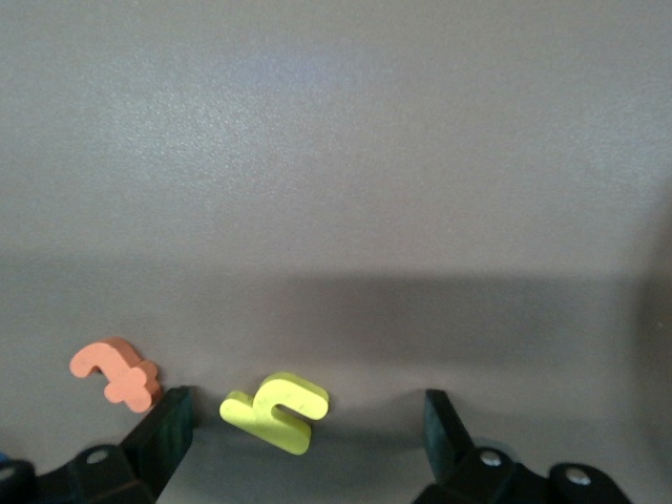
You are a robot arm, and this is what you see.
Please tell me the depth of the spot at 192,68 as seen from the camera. Somewhere near 14.0 centimetres.
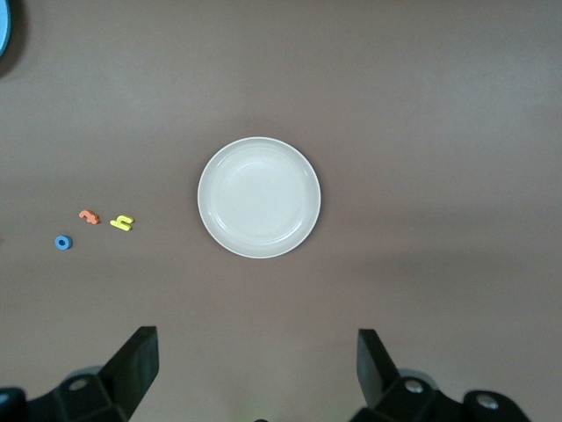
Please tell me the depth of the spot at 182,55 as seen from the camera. Somewhere near 53.1 centimetres.
